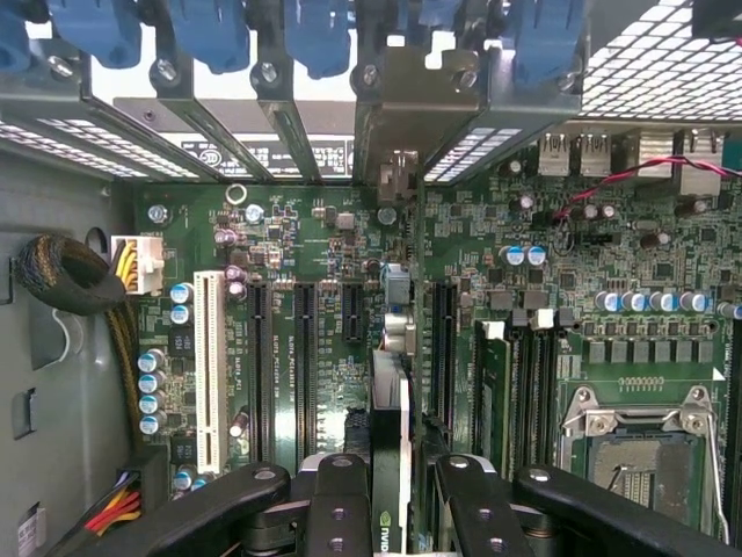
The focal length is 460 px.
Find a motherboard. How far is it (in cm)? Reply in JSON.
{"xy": [575, 351], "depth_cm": 21.0}
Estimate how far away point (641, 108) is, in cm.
15.8
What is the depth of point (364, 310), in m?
0.204
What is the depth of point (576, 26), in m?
0.081
